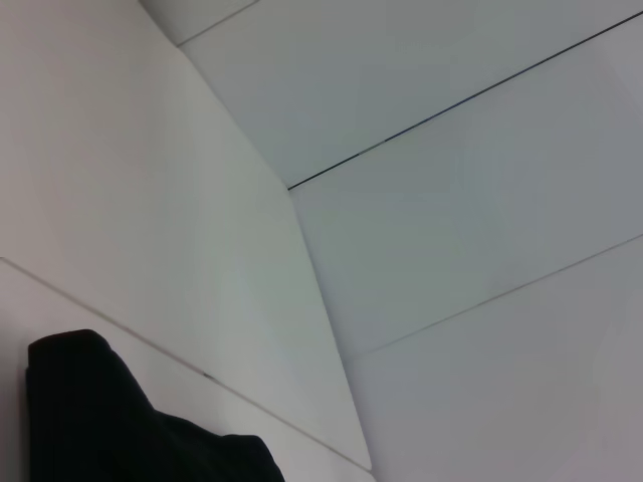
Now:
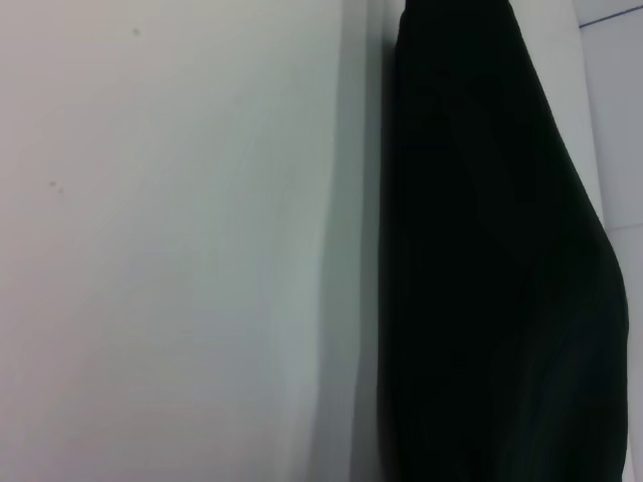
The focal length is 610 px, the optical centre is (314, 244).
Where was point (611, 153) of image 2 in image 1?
[334, 295]
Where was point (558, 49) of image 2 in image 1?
[261, 232]
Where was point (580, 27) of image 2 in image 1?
[289, 191]
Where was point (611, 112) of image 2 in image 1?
[327, 260]
